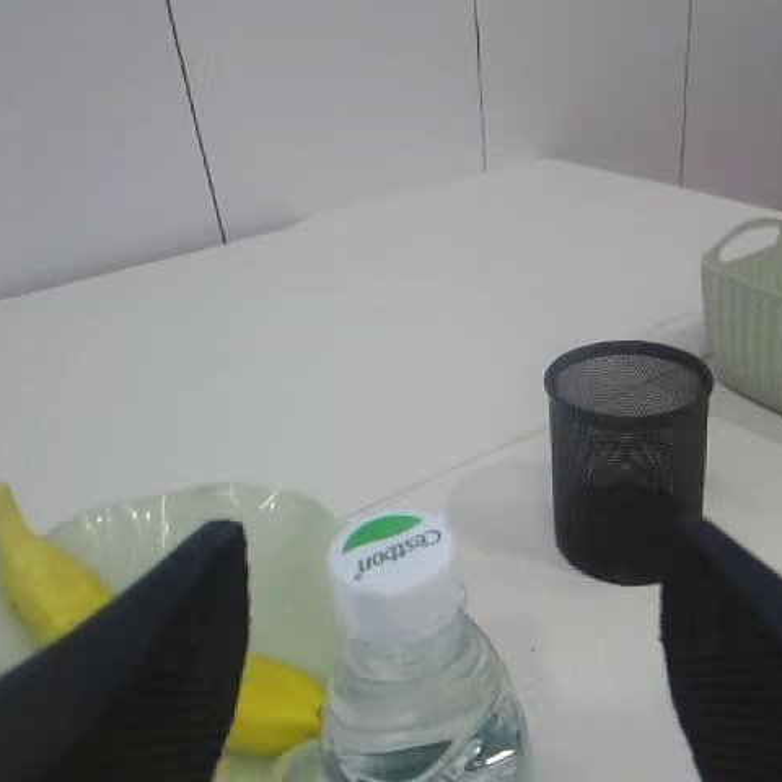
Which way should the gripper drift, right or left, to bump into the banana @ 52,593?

left

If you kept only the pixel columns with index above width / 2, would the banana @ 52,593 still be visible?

no

